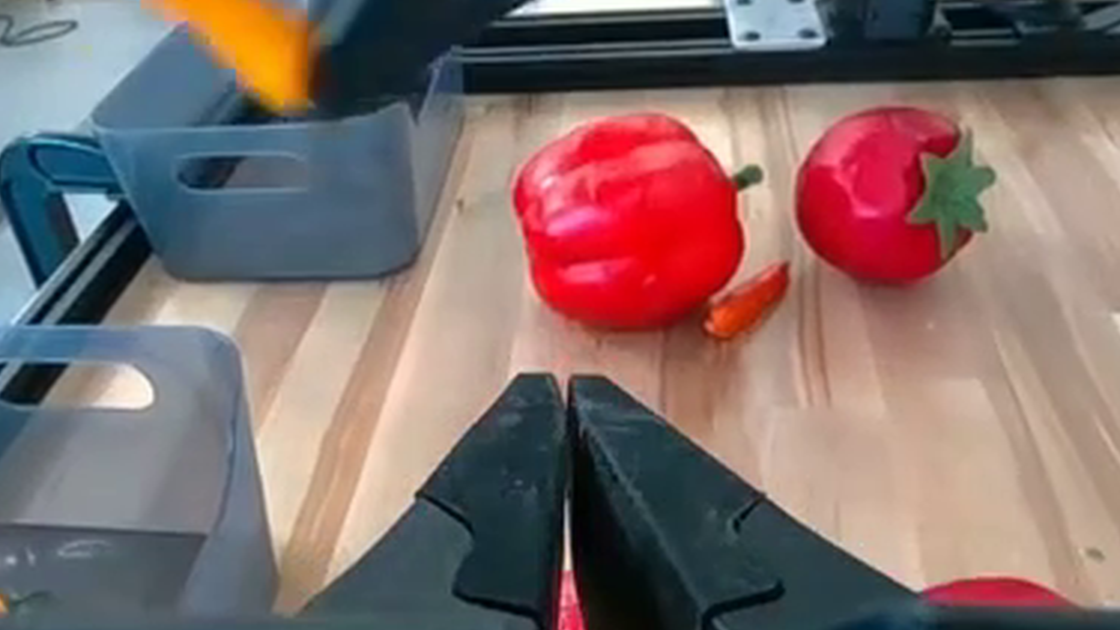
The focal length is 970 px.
> Edge to edge, how wide is the tomato at [888, 186]?
A: 6.7 cm
B: 10.0 cm
C: 14.9 cm
A
